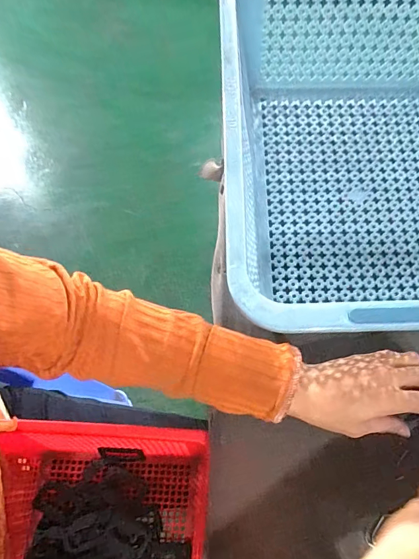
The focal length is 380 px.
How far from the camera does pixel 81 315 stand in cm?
31.3

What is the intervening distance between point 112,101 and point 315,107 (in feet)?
3.85

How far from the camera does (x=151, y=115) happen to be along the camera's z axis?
57.56 inches

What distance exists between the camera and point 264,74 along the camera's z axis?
1.692 ft

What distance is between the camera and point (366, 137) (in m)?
0.48

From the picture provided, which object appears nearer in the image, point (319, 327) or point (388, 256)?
point (319, 327)

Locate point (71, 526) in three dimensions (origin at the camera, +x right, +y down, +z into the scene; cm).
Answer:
(-15.7, 28.6, 39.9)

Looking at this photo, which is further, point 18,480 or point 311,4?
point 311,4

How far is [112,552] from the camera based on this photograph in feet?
1.26

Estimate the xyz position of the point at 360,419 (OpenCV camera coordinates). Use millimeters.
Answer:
(128, 120, 287)

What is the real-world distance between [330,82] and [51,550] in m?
0.65

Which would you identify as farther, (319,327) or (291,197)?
(291,197)

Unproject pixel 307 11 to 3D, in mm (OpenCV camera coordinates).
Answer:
(113, -281, 469)

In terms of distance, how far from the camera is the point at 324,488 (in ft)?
0.98

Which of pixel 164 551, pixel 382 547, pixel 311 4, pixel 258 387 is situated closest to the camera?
pixel 382 547

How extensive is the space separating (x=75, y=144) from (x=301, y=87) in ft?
3.49

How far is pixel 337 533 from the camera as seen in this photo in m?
0.28

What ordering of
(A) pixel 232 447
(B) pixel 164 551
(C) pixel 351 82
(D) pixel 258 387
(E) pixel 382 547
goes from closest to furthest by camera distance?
1. (E) pixel 382 547
2. (D) pixel 258 387
3. (A) pixel 232 447
4. (B) pixel 164 551
5. (C) pixel 351 82

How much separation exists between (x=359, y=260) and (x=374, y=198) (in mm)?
83

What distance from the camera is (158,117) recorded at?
1.46m

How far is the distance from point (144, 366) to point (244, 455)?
12.4 cm

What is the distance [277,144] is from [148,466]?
16.46 inches

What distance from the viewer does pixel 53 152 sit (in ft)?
4.65
